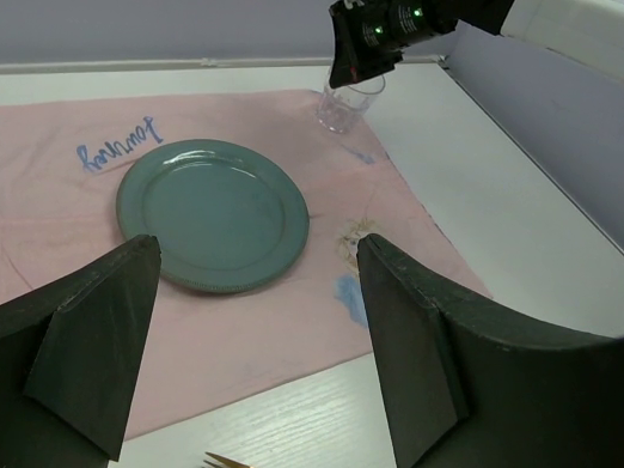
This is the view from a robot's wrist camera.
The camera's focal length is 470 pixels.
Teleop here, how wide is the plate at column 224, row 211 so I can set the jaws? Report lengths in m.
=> 0.22 meters
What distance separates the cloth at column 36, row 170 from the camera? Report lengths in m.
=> 0.52 meters
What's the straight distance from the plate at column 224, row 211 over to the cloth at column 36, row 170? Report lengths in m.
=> 0.22 meters
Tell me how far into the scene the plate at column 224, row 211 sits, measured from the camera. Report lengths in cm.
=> 54 centimeters
